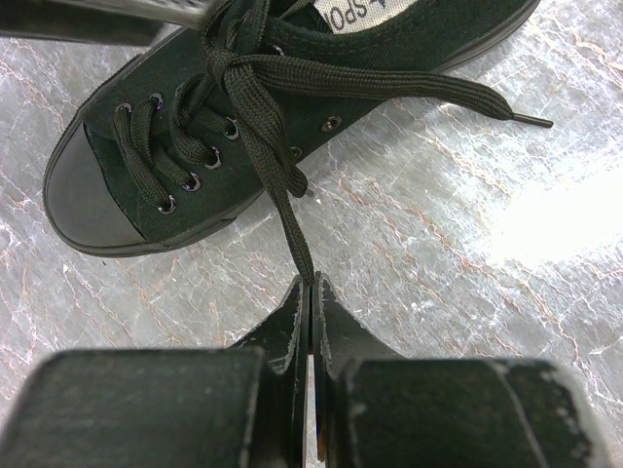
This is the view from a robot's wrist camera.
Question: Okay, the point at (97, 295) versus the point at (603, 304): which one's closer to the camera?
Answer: The point at (603, 304).

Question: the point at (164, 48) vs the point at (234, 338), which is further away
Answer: The point at (234, 338).

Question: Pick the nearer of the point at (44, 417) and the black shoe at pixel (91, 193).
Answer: The point at (44, 417).

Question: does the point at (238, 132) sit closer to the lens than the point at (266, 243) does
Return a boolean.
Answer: True

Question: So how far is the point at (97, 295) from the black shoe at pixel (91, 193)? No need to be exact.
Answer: Approximately 100 mm.

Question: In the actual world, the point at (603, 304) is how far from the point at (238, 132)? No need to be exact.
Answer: Approximately 171 mm.

